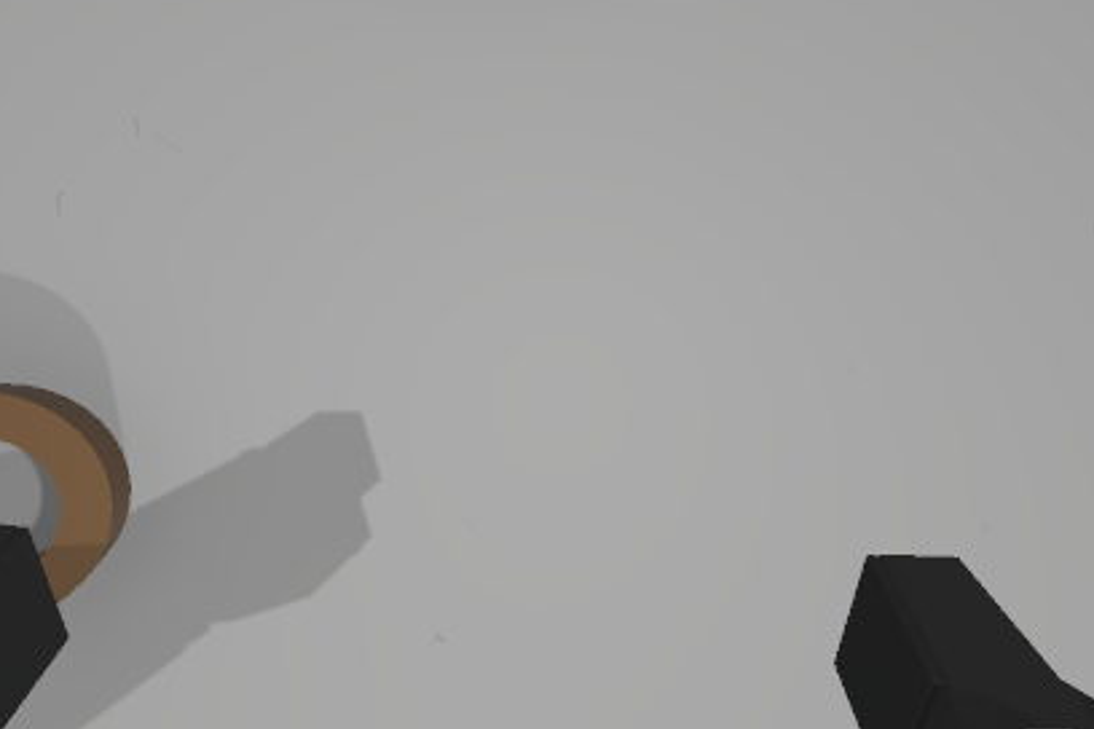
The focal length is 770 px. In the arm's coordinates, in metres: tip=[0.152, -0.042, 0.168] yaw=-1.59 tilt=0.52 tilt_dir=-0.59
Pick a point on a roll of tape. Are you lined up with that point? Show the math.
Roll of tape: at (14, 419)
Spot straight below the gripper: (370, 438)
Error right in the image: about -0.076 m
Error up in the image: about 0.008 m
Image right, in the arm's axes = (cos(yaw), sin(yaw)) = (cos(-1.59), sin(-1.59)) = (-0.019, -1.000)
Image up, in the arm's axes = (-sin(yaw), cos(yaw)) = (1.000, -0.019)
Move = error right * image right + error up * image up = -0.076 * (-0.019, -1.000) + 0.008 * (1.000, -0.019) = (0.009, 0.076) m
Target = tip + move = (0.152, -0.042) + (0.009, 0.076) = (0.161, 0.034) m
Length of the move = sqrt(0.009^2 + 0.076^2) = 0.077 m
Lined up (within 0.02 m)? 0.077 >= 0.02, so no
